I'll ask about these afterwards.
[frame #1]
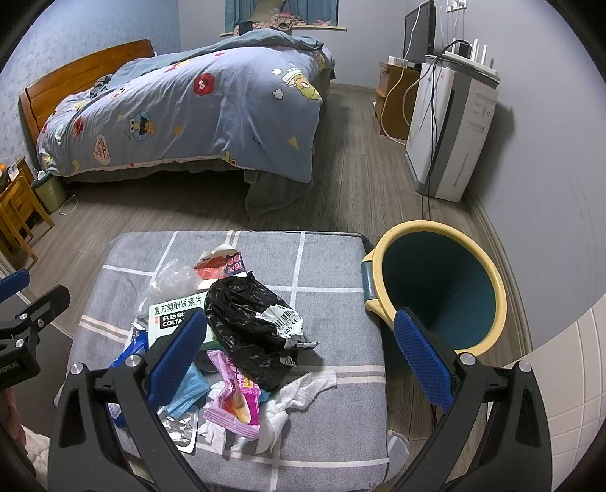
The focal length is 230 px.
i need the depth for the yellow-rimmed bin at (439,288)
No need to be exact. 453 millimeters
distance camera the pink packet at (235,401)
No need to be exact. 172 millimeters
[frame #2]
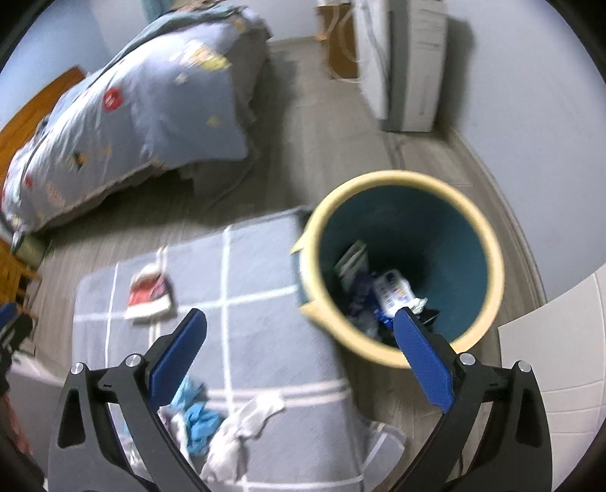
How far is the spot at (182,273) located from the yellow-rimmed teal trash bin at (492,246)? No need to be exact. 438 millimeters
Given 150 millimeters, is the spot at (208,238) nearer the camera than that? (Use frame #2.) no
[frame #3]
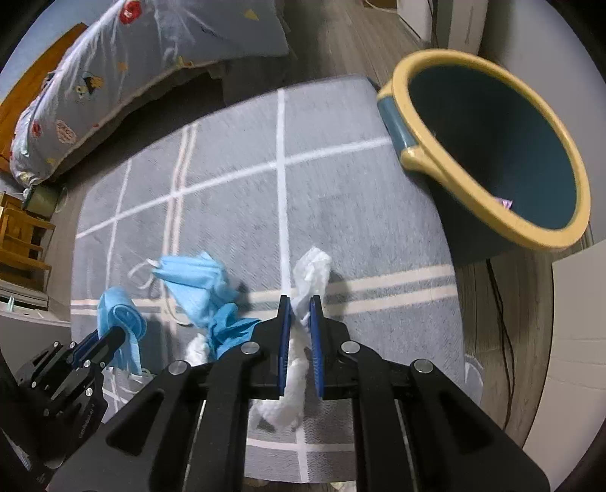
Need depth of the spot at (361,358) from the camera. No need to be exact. 73 millimeters
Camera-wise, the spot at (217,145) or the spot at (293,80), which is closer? the spot at (217,145)
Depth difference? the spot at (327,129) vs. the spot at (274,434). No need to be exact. 60 millimeters
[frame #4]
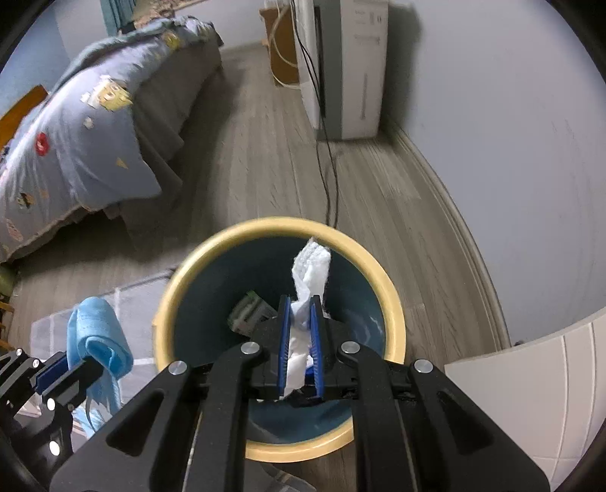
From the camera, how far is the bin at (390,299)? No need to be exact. 209 millimeters
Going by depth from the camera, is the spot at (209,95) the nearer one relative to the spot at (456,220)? no
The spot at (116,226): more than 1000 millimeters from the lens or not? no
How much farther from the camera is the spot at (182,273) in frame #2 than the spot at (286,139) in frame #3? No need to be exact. 108 millimeters
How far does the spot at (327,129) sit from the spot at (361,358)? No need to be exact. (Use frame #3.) 199 millimeters
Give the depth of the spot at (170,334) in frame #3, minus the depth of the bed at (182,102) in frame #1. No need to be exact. -371 millimeters
